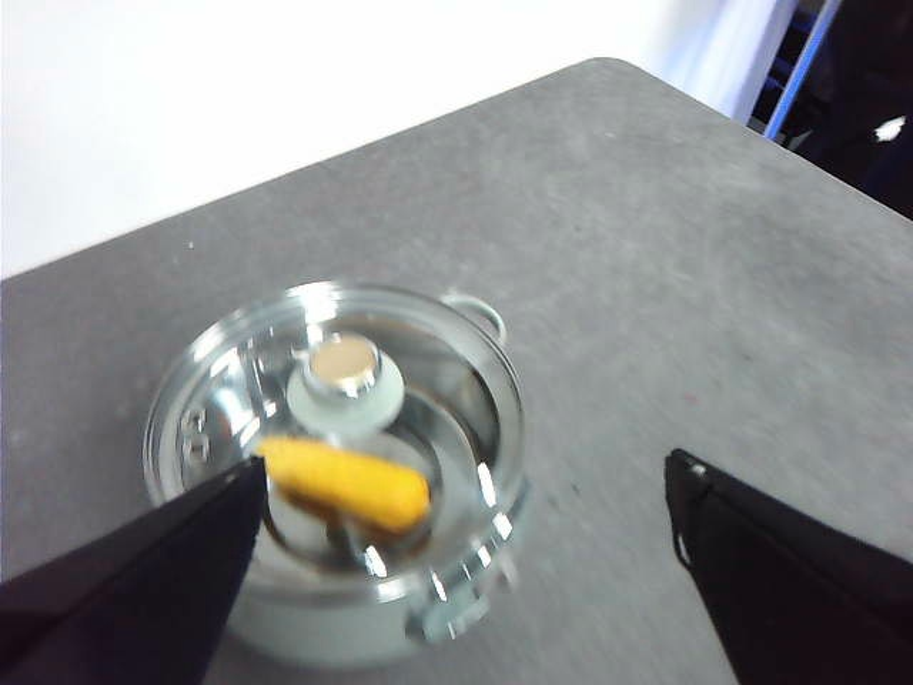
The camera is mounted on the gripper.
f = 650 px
the stubby yellow corn cob ahead of fingertips along the approach axis: 26.5 cm
the lid at x=373, y=370 ahead of fingertips along the approach axis: 23.5 cm
the stubby yellow corn cob left-right relation to gripper: left
